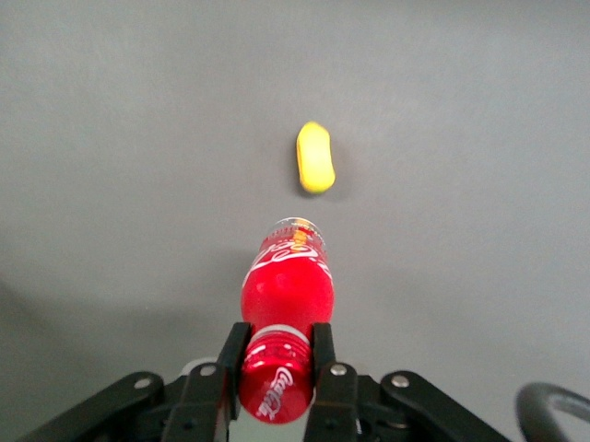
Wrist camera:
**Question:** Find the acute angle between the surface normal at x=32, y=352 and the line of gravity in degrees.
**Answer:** 0°

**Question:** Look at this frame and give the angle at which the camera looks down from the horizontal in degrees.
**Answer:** 85°

